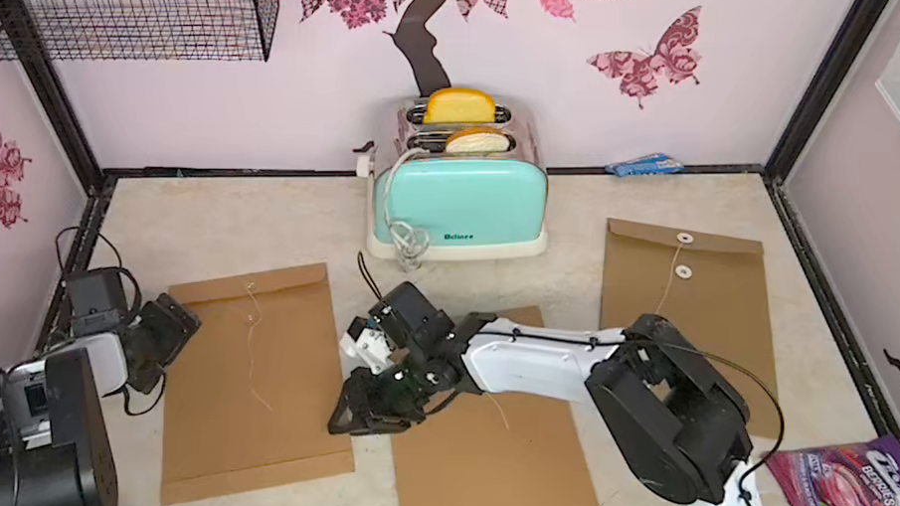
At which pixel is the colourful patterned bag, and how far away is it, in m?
(856, 496), 0.848 m
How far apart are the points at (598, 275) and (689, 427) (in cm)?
55.8
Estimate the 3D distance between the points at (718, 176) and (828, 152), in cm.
16.9
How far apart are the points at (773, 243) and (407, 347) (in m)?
0.684
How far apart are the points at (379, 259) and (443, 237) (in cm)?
11.1
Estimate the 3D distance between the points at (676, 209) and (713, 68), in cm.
23.2
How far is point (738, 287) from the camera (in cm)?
107.4
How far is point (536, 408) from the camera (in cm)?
95.5
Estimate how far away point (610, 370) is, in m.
0.569
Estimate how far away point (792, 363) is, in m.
1.000
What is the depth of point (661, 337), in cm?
58.6
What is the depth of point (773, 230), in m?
1.163
